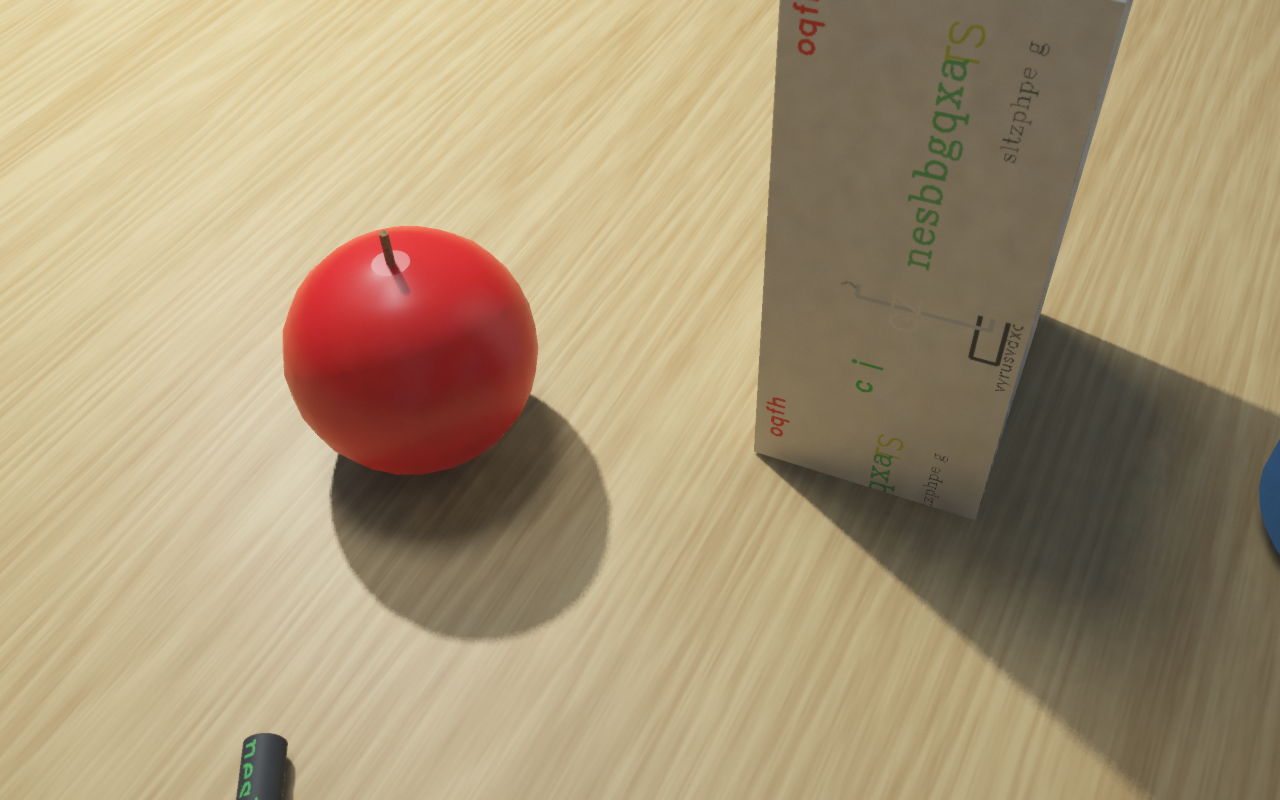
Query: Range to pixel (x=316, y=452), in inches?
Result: 14.1in
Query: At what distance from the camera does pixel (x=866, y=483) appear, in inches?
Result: 13.4in
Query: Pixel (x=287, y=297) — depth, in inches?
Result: 16.0in
